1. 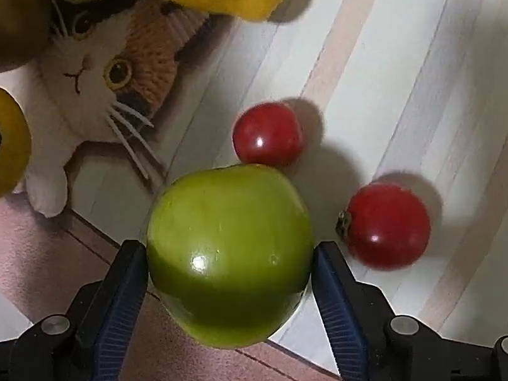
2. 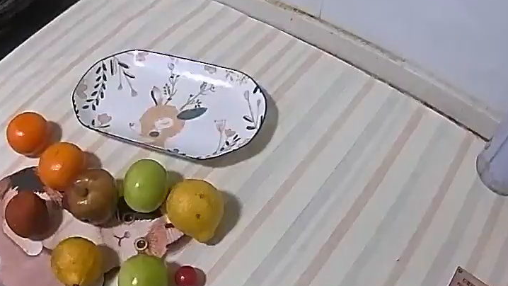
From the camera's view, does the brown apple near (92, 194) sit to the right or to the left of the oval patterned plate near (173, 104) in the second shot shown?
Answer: left
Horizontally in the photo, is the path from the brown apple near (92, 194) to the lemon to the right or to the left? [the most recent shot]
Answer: right
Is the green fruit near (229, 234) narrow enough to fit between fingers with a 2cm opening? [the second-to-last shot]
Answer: no
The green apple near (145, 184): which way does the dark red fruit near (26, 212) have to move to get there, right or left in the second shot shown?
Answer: right
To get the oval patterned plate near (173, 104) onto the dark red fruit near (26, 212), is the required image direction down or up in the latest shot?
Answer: down
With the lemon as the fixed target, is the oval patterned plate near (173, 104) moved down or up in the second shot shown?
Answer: down
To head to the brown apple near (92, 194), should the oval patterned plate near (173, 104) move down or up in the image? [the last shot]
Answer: down
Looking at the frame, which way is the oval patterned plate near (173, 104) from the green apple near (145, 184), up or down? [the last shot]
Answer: up
